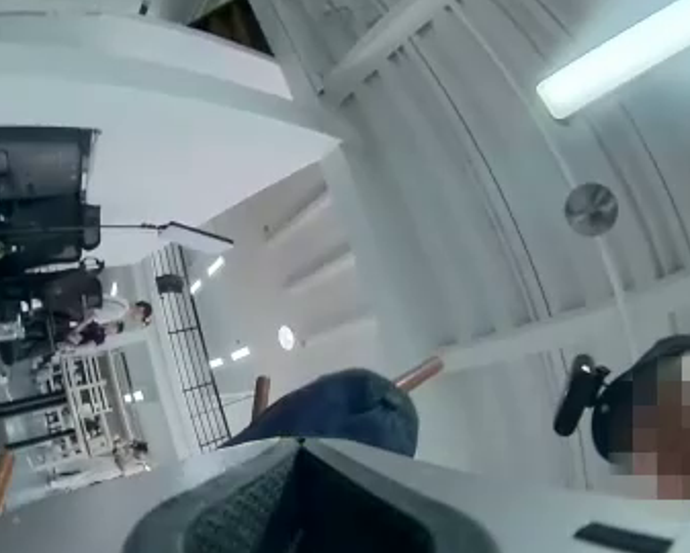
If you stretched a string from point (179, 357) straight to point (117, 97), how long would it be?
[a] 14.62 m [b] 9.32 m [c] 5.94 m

[c]

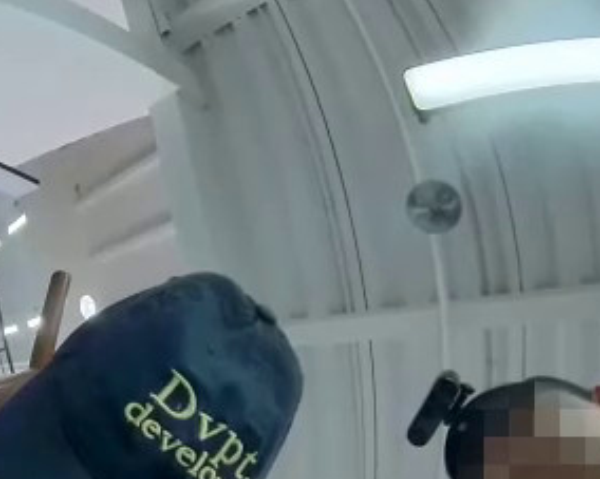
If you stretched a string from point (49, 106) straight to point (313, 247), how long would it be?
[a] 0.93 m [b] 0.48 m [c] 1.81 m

[c]

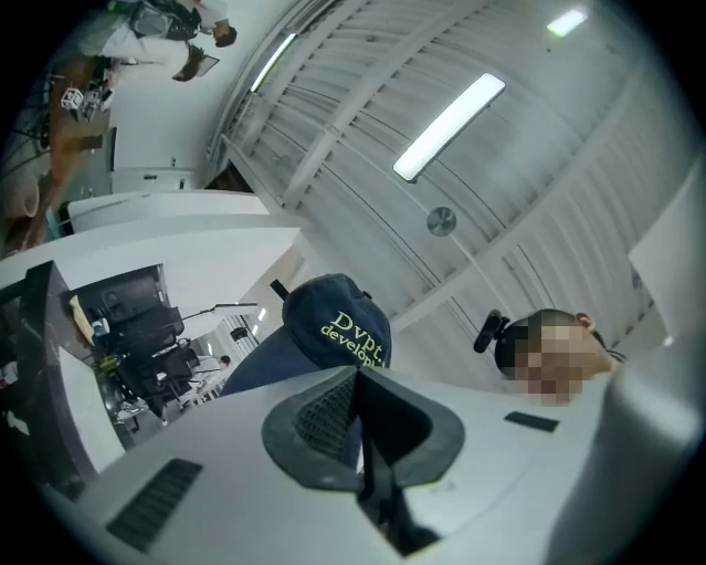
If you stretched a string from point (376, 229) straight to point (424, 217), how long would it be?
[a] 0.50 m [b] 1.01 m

[a]

